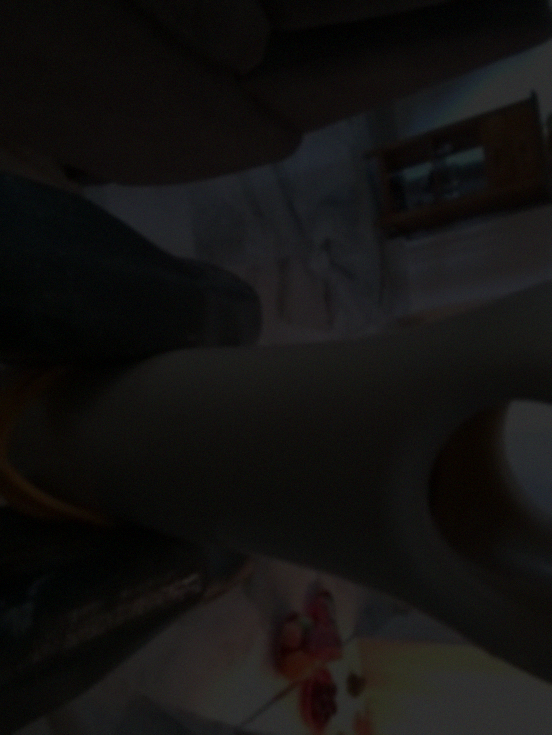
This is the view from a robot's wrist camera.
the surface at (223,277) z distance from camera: 115 mm
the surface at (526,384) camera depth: 62 mm
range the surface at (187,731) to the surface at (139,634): 1373 mm
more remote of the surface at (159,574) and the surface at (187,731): the surface at (187,731)
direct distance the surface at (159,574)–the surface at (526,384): 44 mm
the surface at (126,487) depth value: 66 mm
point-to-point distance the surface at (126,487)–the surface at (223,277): 57 mm
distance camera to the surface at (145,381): 66 mm
